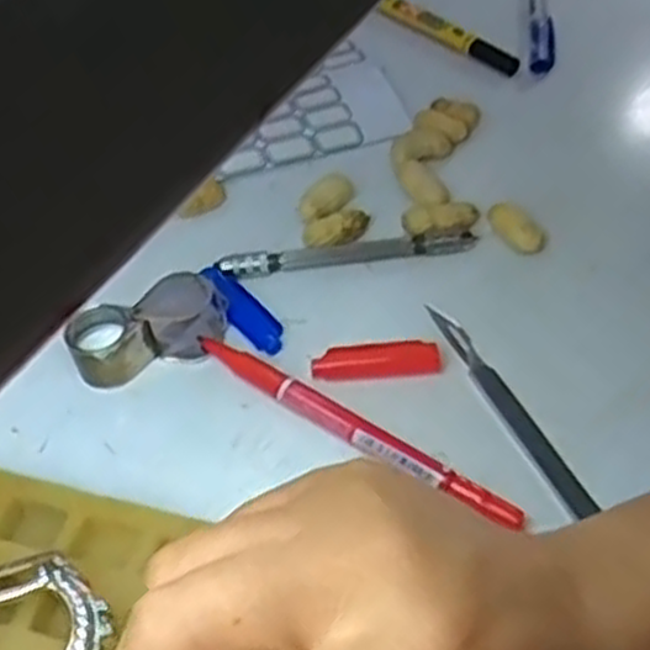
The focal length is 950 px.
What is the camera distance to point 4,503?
299mm

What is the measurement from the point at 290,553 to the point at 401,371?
17.1 centimetres

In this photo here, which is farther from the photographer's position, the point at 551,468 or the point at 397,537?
the point at 551,468

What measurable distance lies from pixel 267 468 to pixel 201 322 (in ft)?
0.235

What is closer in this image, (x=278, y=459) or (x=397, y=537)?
(x=397, y=537)

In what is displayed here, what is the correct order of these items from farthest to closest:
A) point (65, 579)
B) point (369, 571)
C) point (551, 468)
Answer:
point (551, 468)
point (65, 579)
point (369, 571)

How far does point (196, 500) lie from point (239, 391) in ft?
0.152

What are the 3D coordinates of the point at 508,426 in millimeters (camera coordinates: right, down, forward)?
(64, 35, 332)

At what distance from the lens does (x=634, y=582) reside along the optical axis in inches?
8.39

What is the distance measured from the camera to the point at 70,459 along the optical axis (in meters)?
0.327

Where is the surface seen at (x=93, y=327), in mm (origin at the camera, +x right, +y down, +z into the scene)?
(-85, 1, 346)

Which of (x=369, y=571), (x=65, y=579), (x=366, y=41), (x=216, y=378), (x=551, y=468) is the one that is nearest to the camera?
(x=369, y=571)

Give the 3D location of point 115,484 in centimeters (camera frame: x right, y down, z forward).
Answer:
(-7.2, 5.4, 32.2)

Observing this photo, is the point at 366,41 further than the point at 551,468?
Yes

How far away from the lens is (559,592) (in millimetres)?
200

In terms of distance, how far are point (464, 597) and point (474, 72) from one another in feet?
1.153

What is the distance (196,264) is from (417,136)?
0.120 meters

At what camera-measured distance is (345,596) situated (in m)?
0.174

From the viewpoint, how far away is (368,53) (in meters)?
0.478

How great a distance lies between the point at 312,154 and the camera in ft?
1.420

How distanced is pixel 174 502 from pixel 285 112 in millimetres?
207

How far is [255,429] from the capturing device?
1.094 feet

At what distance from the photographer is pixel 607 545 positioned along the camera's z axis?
22.0 centimetres
